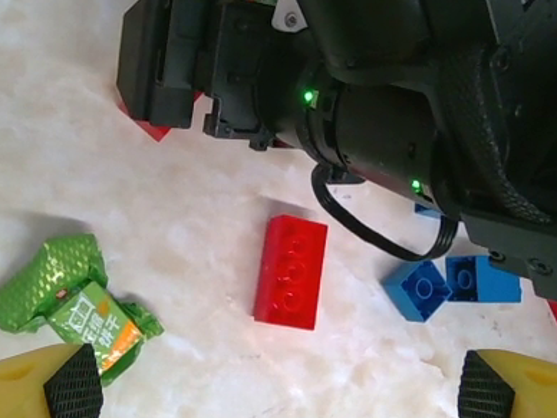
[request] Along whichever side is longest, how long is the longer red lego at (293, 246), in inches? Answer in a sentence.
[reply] I'd guess 2.5 inches.
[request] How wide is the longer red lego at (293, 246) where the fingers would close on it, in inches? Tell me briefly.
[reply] 1.4 inches, roughly.
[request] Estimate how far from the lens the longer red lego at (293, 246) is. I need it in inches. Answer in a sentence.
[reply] That's 13.4 inches.
